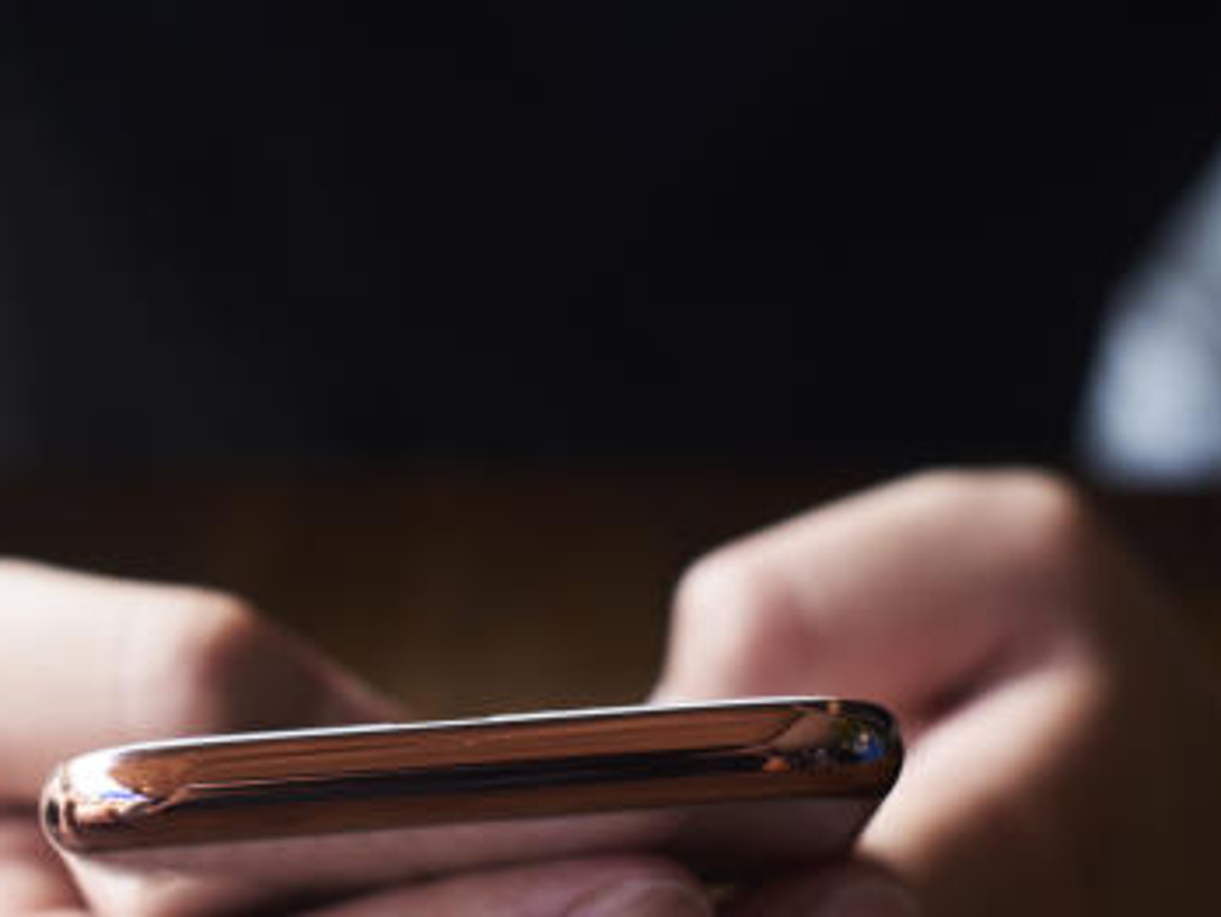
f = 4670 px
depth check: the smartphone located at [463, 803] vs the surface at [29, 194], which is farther The surface at [29, 194].
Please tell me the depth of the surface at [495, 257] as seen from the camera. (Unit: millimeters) About 710 millimeters.
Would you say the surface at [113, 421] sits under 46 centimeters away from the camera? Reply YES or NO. NO.
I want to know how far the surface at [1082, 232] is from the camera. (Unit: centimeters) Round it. About 73 centimeters.
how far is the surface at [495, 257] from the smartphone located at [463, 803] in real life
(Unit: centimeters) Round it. About 34 centimeters.
